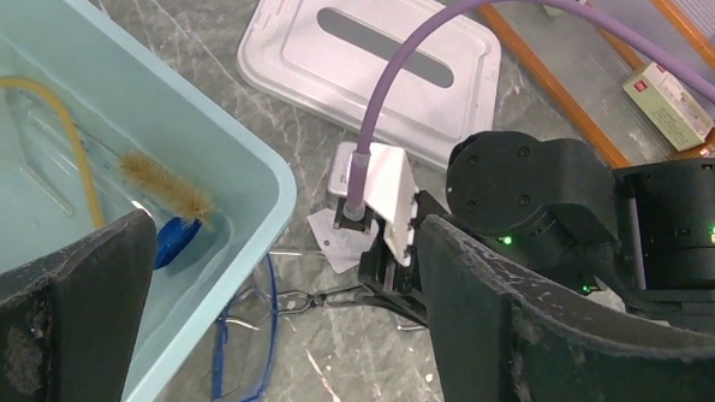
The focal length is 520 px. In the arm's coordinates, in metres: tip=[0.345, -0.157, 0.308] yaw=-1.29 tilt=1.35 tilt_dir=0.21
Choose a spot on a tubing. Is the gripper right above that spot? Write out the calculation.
Tubing: pixel (5, 82)
Spot straight below the gripper: (204, 308)
Error right in the image ≈ -0.163 m
Error up in the image ≈ 0.189 m
Image right, in the arm's axes = (cos(yaw), sin(yaw)) = (cos(-1.29), sin(-1.29)) = (0.277, -0.961)
Image up, in the arm's axes = (-sin(yaw), cos(yaw)) = (0.961, 0.277)
Move = error right × image right + error up × image up = -0.163 × (0.277, -0.961) + 0.189 × (0.961, 0.277) = (0.136, 0.209) m
New position = tip + move = (0.345, -0.157) + (0.136, 0.209) = (0.481, 0.052) m
Length of the move = √(0.136² + 0.209²) = 0.249 m
Lined up (within 0.02 m)? 0.249 ≥ 0.02, so no
